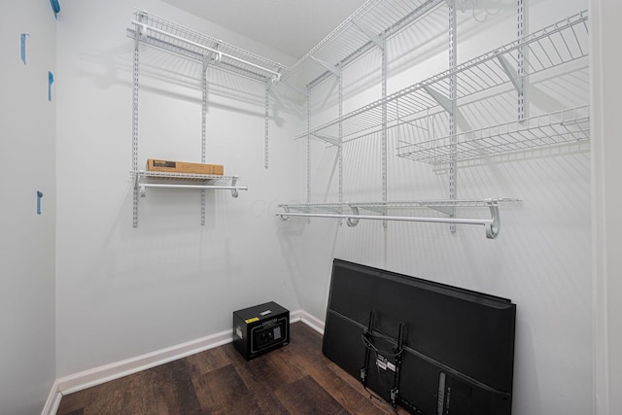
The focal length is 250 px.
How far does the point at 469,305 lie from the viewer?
1.29 m

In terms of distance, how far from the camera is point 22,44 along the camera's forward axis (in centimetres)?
110

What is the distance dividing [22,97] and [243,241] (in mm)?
1588

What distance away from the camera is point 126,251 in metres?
1.78

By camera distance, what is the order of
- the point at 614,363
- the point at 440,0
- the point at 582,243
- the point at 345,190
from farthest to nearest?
the point at 345,190
the point at 440,0
the point at 582,243
the point at 614,363

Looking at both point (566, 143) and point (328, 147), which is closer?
point (566, 143)

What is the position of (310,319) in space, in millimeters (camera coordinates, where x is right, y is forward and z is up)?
(-5, 2510, -1127)

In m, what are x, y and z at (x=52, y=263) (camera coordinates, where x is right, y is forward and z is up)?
(-1.56, 1.50, -0.34)

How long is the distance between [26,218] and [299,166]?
2.01 meters

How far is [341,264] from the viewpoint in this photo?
6.70 ft

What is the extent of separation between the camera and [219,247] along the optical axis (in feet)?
7.13

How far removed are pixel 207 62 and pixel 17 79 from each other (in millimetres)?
1242

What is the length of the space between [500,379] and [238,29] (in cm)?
297

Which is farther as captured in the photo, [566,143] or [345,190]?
[345,190]

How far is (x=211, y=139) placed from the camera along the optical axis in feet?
6.98

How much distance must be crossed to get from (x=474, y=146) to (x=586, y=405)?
3.99 feet

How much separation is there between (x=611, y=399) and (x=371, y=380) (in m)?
1.36

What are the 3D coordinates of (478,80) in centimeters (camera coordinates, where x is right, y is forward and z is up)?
(92, 136, 70)

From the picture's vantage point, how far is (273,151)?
98.3 inches

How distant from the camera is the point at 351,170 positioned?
7.04ft

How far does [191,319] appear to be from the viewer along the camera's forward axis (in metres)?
2.04

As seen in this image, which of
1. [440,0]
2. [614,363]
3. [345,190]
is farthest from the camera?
[345,190]

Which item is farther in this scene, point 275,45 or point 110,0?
point 275,45
